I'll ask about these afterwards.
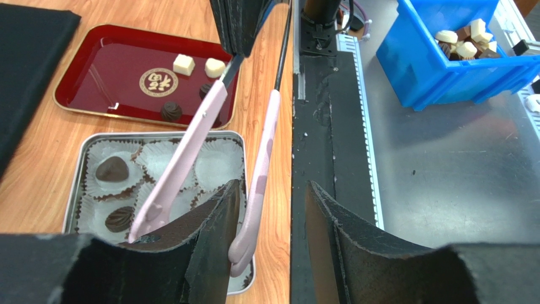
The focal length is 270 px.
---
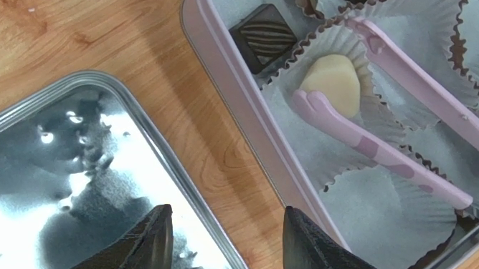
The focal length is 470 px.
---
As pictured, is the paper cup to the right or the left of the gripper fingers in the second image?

Right

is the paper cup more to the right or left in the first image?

Left

